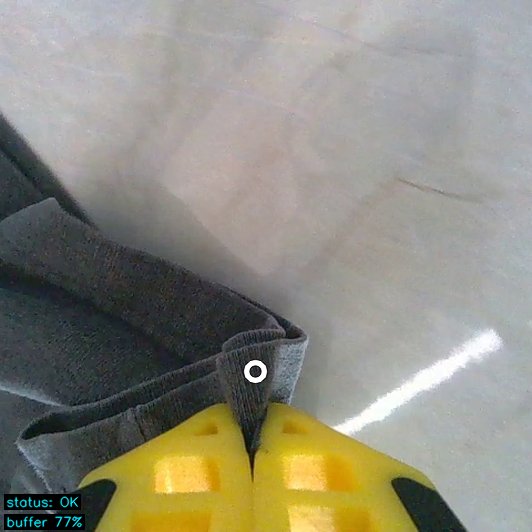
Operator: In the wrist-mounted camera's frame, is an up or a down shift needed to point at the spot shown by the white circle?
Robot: Up
